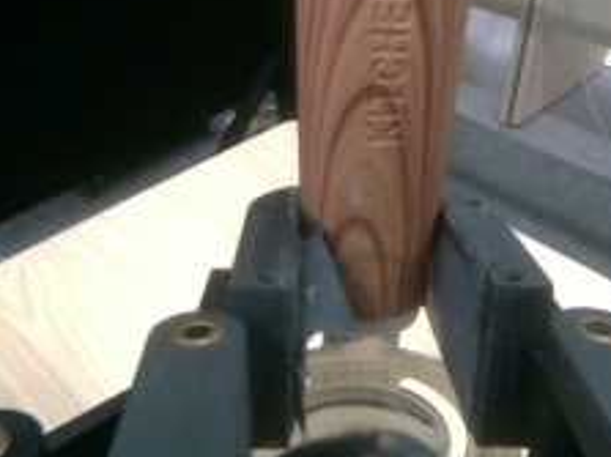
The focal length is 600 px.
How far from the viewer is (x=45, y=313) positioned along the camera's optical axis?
18.58 inches

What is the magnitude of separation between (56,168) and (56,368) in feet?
2.888

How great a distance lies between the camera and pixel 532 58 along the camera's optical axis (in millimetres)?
1985

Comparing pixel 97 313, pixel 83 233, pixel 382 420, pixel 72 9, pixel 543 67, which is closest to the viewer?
pixel 382 420

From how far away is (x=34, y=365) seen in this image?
1.431ft

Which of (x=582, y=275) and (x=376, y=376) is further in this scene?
(x=582, y=275)

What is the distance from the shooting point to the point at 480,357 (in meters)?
0.077

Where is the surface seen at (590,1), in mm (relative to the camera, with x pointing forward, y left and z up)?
(1734, -854, 682)

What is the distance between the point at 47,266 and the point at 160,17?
894mm

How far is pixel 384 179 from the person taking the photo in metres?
0.086

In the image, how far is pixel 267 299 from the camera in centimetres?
7.6

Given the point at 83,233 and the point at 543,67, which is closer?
the point at 83,233

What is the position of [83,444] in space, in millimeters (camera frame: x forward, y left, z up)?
(66, 24, -23)

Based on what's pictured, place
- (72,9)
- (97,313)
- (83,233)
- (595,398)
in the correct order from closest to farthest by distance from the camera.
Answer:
(595,398), (97,313), (83,233), (72,9)

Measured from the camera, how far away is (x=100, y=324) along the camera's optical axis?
18.22 inches

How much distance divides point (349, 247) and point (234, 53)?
1514 mm

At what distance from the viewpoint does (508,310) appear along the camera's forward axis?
0.074 metres

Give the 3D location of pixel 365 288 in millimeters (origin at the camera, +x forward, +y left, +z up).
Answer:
(92, -9, -9)

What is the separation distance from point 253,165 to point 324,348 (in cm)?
53.0

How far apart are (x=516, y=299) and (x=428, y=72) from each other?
0.032 m

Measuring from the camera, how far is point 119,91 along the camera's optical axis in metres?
1.259

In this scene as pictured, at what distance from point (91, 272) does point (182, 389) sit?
474 millimetres

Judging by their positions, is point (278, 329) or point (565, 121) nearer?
point (278, 329)
